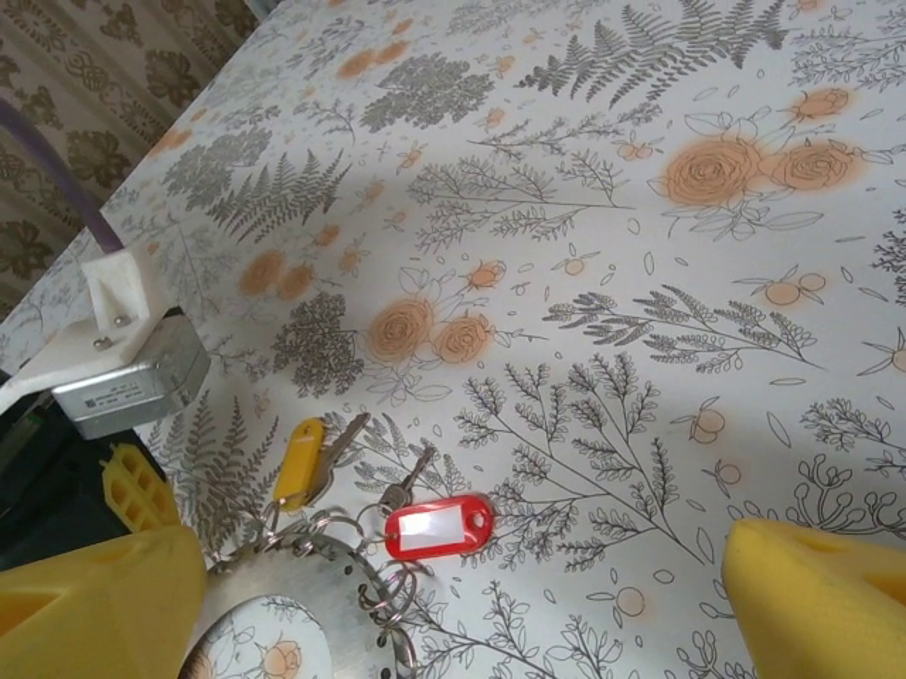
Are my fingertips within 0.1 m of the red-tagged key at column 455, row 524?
no
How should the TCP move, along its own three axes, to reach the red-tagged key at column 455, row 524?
left 0.001 m, down 0.091 m and forward 0.102 m
